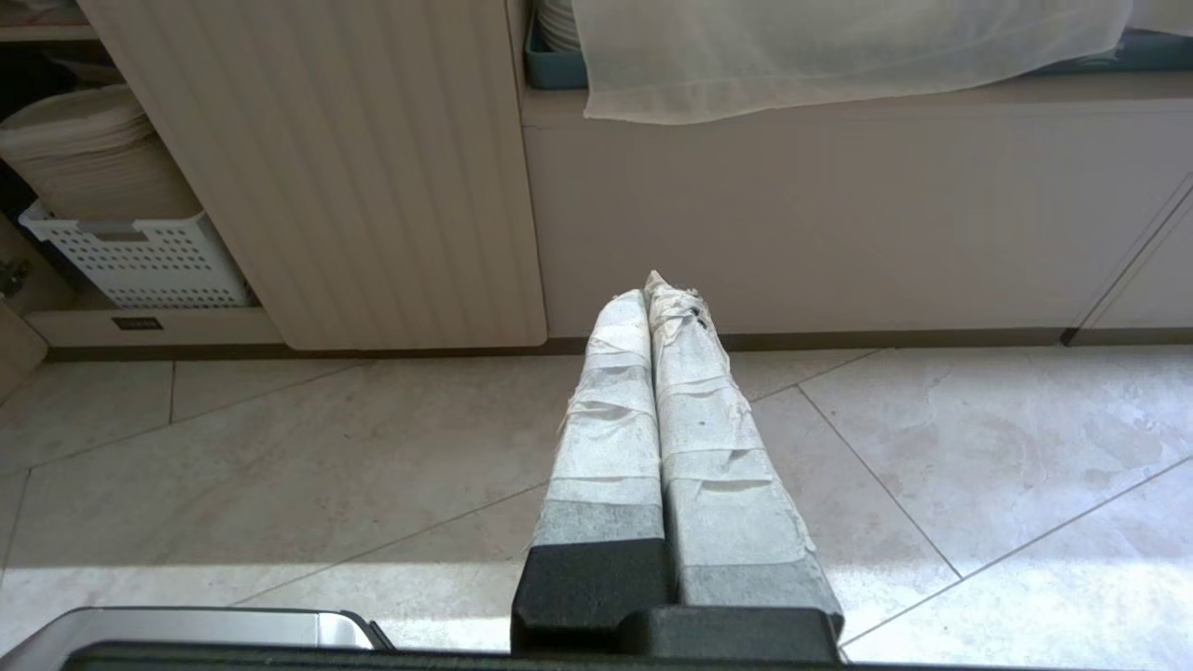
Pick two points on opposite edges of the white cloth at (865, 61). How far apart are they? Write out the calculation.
True size ~ 51.7 cm
Opposite edges: (585, 61), (1054, 61)
Size in pixels = 1054 - 585 = 469 px
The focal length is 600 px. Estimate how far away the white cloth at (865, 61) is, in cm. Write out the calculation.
Distance = focal length * true size / size in pixels = 600 * 51.7 / 469 = 66.1 cm
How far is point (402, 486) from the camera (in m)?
0.82
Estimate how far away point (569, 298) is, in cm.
86.6
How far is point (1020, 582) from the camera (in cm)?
70.5
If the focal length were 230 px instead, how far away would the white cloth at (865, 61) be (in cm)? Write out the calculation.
Distance = focal length * true size / size in pixels = 230 * 51.7 / 469 = 25.4 cm
